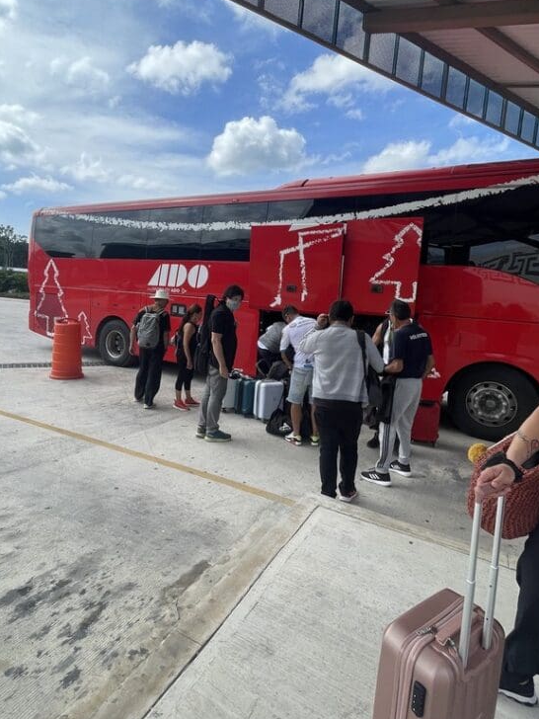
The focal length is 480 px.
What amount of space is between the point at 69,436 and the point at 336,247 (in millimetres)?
4329

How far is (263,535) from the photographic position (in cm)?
344

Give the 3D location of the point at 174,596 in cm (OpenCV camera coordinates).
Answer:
(-56, 137, 287)

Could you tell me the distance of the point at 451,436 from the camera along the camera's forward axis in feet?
22.9

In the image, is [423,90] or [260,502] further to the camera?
[423,90]

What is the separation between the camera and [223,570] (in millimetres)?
3112

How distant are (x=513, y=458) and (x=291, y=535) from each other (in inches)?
76.3

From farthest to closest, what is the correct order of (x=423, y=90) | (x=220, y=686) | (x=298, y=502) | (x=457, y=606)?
(x=423, y=90) → (x=298, y=502) → (x=220, y=686) → (x=457, y=606)

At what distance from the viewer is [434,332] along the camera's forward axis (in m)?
6.64

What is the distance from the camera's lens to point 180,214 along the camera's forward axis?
896cm

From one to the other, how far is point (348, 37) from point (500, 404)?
751 cm

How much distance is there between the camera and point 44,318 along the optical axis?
11528 millimetres

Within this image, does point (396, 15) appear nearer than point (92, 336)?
Yes

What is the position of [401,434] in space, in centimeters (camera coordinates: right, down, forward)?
(140, 78, 527)

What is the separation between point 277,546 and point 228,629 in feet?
2.76

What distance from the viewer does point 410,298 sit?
641 cm

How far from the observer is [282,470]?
5.10 m

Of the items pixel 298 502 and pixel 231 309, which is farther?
pixel 231 309

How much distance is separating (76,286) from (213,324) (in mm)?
6498

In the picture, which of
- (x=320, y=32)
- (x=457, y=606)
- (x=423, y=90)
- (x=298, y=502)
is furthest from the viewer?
(x=423, y=90)

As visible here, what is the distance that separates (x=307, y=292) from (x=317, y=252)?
2.00ft

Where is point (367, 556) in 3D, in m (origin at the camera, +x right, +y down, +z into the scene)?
(0.63, 1.26, 3.23)

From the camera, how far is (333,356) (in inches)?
160
